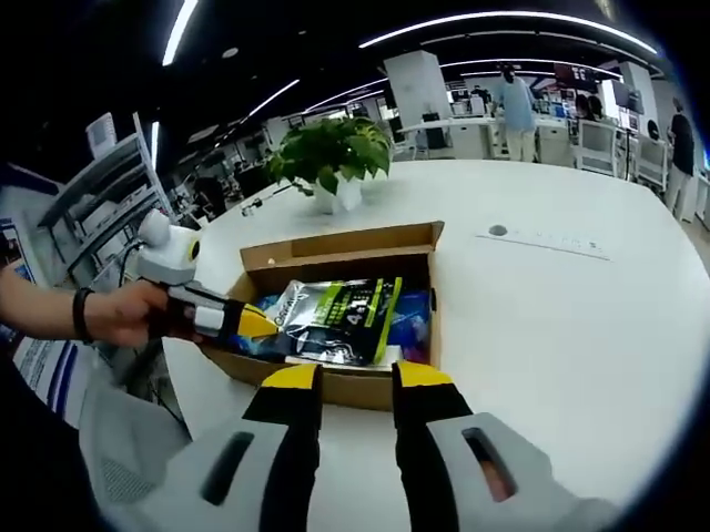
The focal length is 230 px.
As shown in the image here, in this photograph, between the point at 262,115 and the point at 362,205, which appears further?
the point at 262,115

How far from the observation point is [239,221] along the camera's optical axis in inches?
42.18

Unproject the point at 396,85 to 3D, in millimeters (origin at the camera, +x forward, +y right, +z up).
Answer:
(4193, 934, 4055)

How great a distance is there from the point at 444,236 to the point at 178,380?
59.0cm

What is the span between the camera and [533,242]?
335 millimetres

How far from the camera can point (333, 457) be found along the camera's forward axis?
0.568 ft

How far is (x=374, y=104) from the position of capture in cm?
479.3

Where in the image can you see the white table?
(577, 310)

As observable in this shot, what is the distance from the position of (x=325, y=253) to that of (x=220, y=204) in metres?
4.927

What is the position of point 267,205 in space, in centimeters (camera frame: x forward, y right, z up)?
(112.4, -45.3, 29.3)

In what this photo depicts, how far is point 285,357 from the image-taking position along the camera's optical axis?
223mm

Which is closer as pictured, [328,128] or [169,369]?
[169,369]

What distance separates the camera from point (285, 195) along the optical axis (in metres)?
1.177

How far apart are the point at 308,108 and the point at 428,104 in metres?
2.929

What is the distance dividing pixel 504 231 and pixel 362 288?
320 millimetres

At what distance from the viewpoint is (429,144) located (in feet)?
12.800

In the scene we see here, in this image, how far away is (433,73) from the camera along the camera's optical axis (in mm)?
3654

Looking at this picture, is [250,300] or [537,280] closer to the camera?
[537,280]
